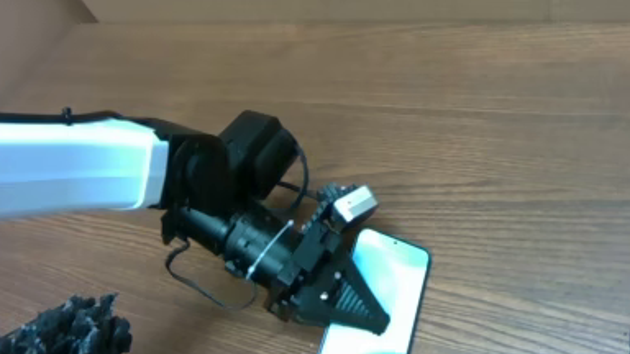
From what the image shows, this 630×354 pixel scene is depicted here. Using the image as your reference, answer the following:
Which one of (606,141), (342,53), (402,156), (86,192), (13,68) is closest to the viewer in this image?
(86,192)

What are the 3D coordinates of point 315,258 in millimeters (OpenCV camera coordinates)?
(2, 66, 446)

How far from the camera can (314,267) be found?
0.446 m

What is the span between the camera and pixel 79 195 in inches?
14.04

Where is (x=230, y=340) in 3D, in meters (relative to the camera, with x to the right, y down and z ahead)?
(-0.080, 0.159, 0.548)

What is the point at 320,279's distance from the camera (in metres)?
0.454

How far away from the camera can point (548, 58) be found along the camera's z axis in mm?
611

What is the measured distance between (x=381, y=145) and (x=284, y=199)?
0.128 metres

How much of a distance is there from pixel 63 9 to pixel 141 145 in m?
0.824

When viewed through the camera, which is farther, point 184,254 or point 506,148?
point 184,254

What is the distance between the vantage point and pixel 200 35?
894mm

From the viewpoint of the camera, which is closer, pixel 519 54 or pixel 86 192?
pixel 86 192

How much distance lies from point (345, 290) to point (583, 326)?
0.202 meters

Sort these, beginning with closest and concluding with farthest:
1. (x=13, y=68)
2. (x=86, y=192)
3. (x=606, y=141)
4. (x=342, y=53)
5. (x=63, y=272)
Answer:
(x=86, y=192) < (x=606, y=141) < (x=63, y=272) < (x=342, y=53) < (x=13, y=68)

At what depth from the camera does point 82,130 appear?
355 mm

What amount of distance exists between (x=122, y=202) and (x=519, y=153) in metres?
0.390

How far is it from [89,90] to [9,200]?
24.71 inches

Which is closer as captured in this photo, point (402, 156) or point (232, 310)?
point (232, 310)

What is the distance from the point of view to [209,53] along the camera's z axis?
85.7cm

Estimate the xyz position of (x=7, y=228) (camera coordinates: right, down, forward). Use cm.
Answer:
(-40.5, 6.7, 76.5)

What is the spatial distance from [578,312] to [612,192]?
0.127 meters

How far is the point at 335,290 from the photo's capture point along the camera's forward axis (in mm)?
457

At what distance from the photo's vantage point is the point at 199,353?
55.1cm
